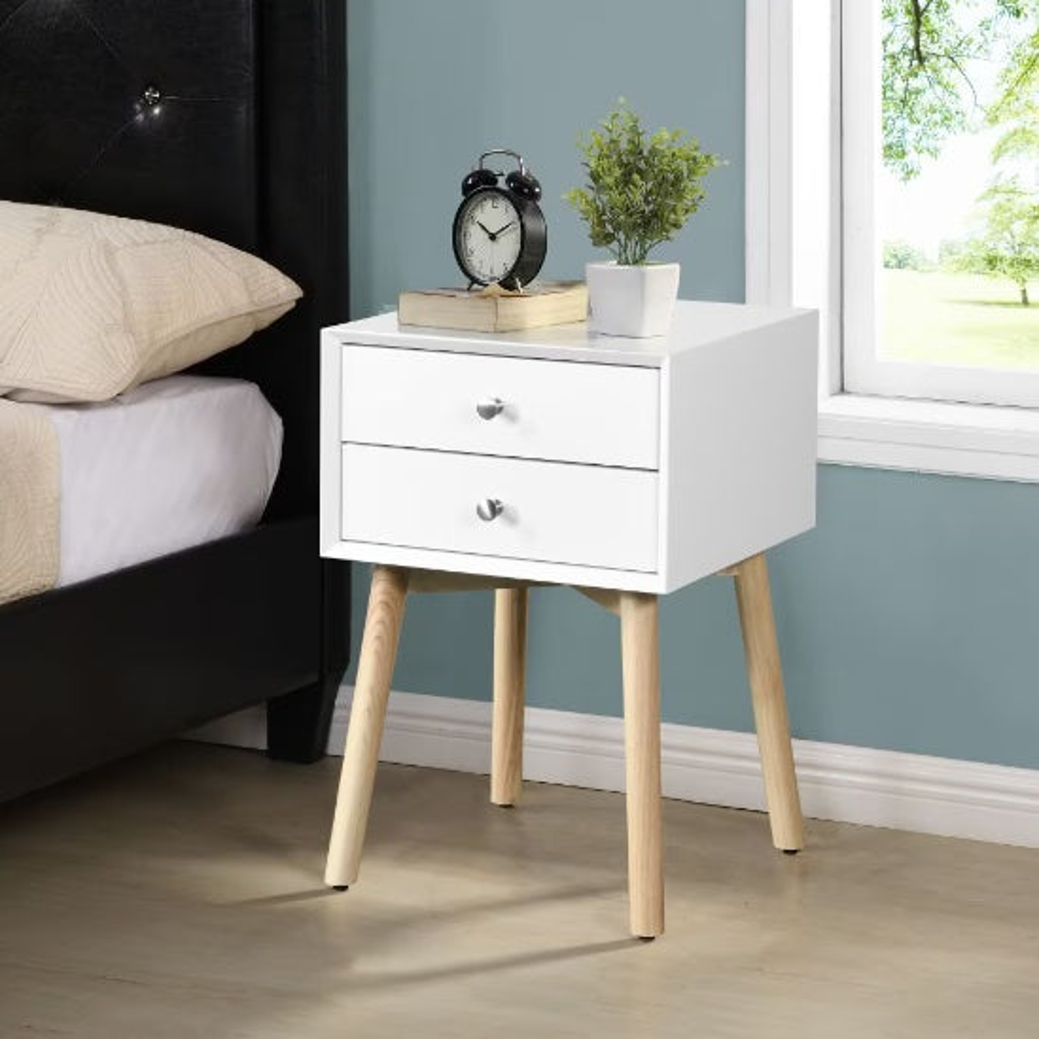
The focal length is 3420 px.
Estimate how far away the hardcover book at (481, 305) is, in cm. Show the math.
Opposite edges: (397, 314), (588, 303)
Actual size ≈ 20.1 cm
Size in pixels = √((588 − 397)² + (314 − 303)²) = 191 px
Distance from the camera = focal length × actual size ÷ size in pixels = 3420 × 20.1 ÷ 191 = 359.9 cm
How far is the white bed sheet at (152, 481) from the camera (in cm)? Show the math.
Opposite edges: (59, 473), (278, 473)
Actual size ≈ 25.4 cm
Size in pixels = 278 − 59 = 219 px
Distance from the camera = focal length × actual size ÷ size in pixels = 3420 × 25.4 ÷ 219 = 396.7 cm
